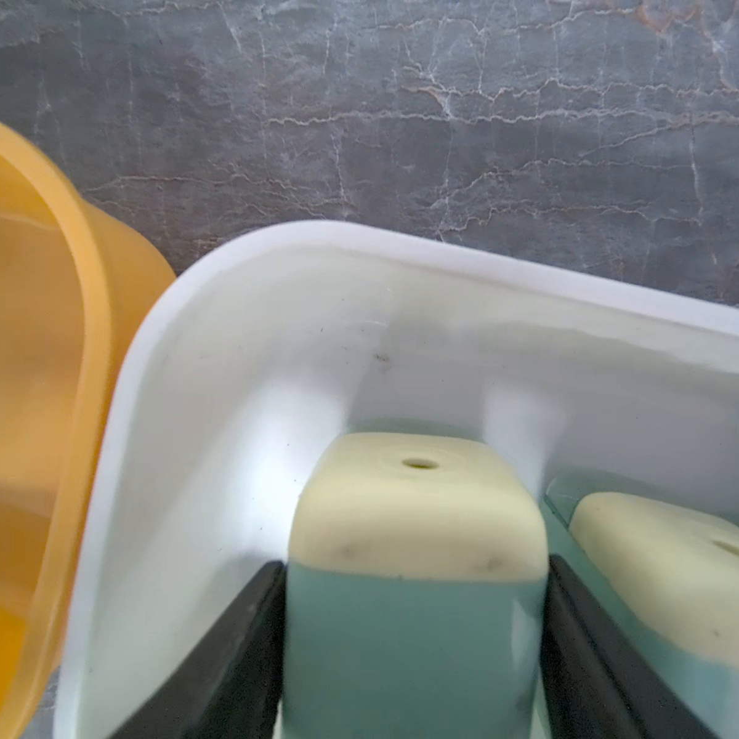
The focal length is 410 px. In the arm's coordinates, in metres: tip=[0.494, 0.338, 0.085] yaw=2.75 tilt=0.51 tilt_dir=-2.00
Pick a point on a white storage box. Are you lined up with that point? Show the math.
White storage box: pixel (327, 329)
Going straight down, the gripper lands at: (413, 593)
Error right in the picture ≈ -0.032 m
Error up in the picture ≈ 0.064 m
Picture right, in the arm's axes = (cos(yaw), sin(yaw)) = (cos(2.75), sin(2.75)) = (-0.924, 0.382)
Picture up, in the arm's axes = (-sin(yaw), cos(yaw)) = (-0.382, -0.924)
Move = error right × picture right + error up × picture up = -0.032 × (-0.924, 0.382) + 0.064 × (-0.382, -0.924) = (0.005, -0.071) m
Target = tip + move = (0.494, 0.338) + (0.005, -0.071) = (0.499, 0.267) m
Distance to move = √(0.005² + (-0.071)²) = 0.071 m
Lined up (within 0.02 m)? 0.071 ≥ 0.02, so no
